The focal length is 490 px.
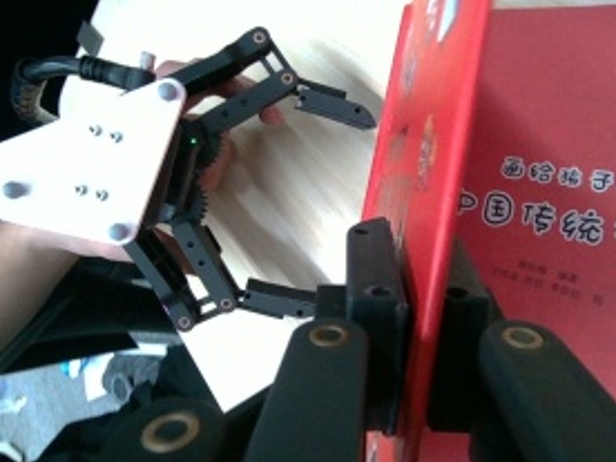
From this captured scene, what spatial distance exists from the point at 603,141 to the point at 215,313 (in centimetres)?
19.6

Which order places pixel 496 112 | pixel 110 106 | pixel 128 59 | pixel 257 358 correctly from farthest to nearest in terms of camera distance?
pixel 128 59 > pixel 257 358 > pixel 496 112 > pixel 110 106

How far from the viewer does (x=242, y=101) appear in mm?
232

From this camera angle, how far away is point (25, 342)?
0.468 metres

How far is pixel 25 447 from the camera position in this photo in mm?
1855

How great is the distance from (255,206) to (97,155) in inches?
5.39

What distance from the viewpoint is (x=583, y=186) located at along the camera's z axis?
7.04 inches

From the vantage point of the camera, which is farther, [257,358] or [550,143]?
[257,358]

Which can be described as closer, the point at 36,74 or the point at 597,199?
the point at 597,199

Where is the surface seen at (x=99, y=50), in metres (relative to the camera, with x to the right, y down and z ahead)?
(-0.187, -0.164, 0.449)

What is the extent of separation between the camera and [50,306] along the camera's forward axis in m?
0.425

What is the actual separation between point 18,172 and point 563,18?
0.697 feet

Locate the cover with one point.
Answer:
(429, 164)

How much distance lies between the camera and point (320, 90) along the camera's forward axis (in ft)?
0.759

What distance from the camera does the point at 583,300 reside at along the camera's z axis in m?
0.178

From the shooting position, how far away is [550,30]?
0.616 ft

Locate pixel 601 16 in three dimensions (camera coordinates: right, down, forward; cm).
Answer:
(11.4, -8.4, 17.7)
